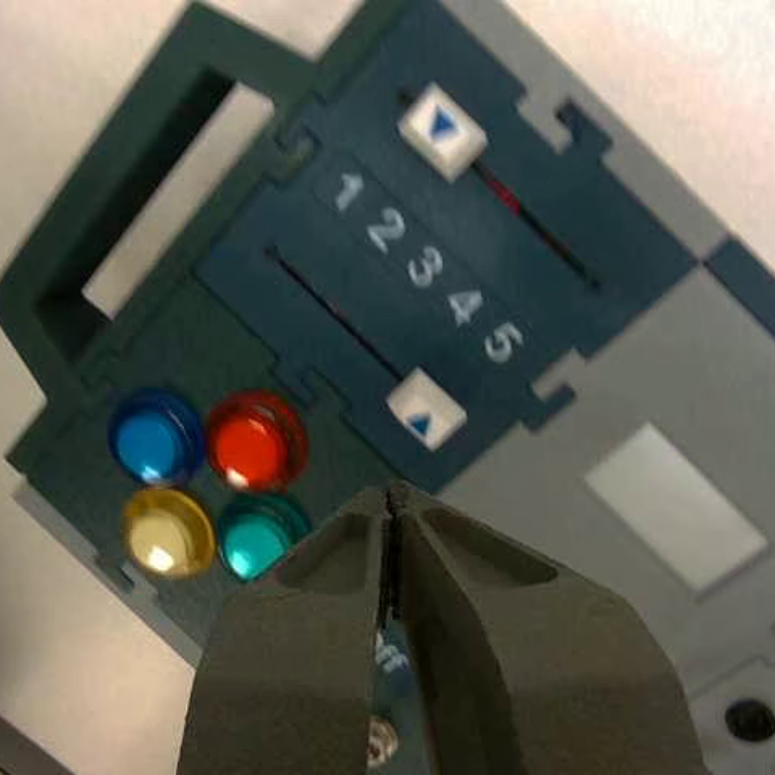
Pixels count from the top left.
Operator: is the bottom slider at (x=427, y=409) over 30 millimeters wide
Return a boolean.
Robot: false
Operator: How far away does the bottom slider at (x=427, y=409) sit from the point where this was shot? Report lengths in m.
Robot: 0.187 meters
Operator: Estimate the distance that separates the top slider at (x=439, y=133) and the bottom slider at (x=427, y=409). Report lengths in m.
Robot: 0.071 meters
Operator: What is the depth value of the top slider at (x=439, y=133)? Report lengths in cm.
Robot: 16.5 centimeters
